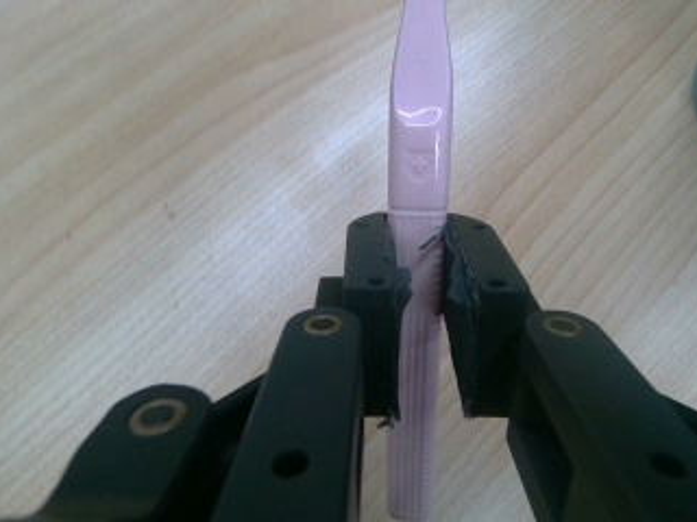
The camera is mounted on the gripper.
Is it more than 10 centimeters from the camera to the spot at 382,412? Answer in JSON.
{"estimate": false}
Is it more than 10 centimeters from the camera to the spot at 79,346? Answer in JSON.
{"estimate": true}
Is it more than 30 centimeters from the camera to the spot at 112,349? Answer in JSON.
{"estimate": false}
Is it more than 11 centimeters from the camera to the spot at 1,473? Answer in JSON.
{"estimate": true}
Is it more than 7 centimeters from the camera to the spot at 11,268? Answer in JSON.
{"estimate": true}
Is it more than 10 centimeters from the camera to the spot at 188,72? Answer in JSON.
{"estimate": true}
